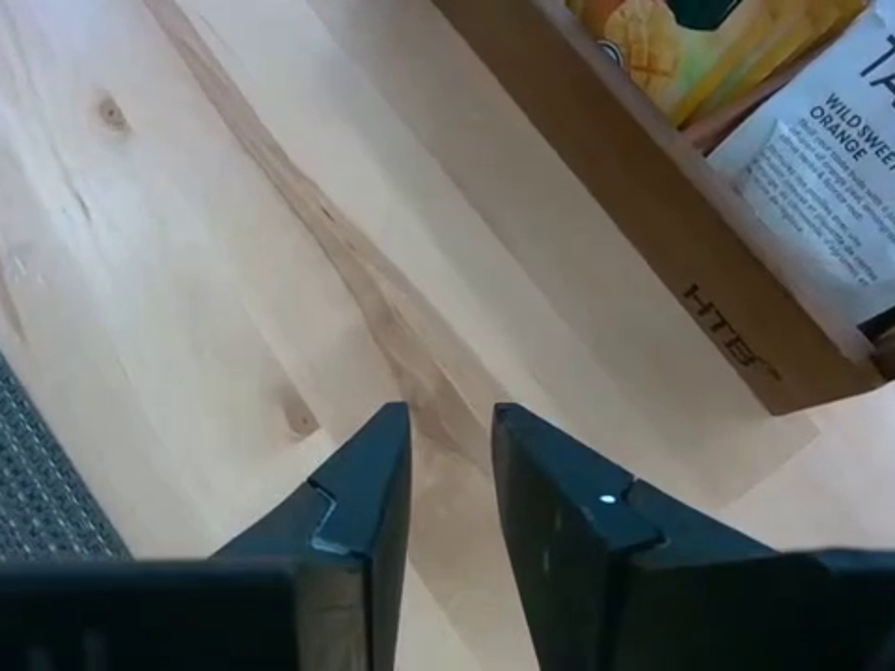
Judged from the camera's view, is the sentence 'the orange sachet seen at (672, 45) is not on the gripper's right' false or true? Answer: false
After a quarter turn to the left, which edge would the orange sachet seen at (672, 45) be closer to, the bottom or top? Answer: top
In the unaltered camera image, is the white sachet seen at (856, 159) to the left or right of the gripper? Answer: right
